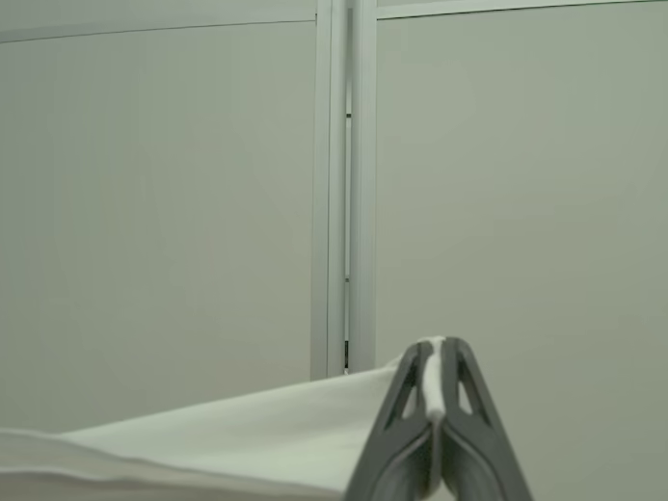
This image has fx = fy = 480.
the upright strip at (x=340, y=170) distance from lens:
50 cm.
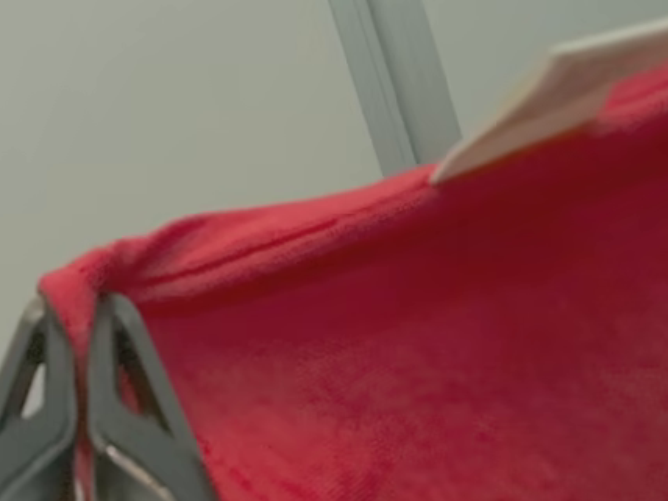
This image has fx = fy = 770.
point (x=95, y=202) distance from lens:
44 cm.
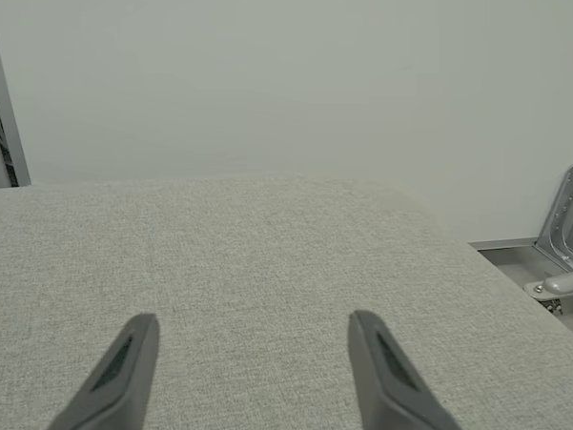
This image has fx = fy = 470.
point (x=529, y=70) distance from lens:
79 cm.
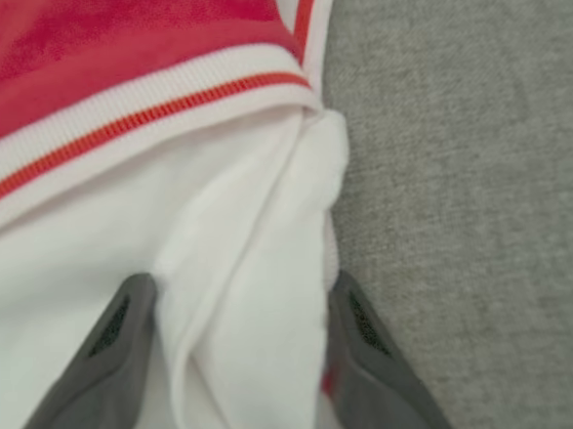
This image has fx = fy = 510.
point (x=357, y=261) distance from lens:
9 cm.
